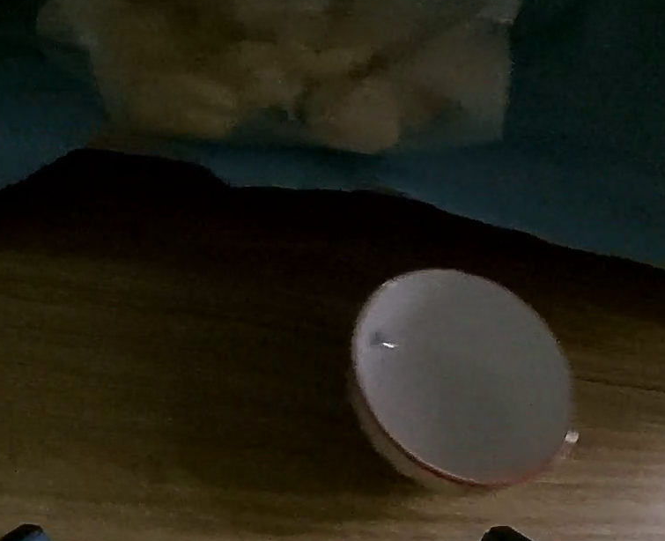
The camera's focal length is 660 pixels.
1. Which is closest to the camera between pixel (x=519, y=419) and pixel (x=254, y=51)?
pixel (x=254, y=51)
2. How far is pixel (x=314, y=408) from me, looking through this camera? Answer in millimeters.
231
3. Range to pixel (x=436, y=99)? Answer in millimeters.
194
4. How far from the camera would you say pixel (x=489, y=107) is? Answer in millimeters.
192
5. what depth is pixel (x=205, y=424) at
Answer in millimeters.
217
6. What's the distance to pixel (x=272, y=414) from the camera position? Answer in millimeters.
226
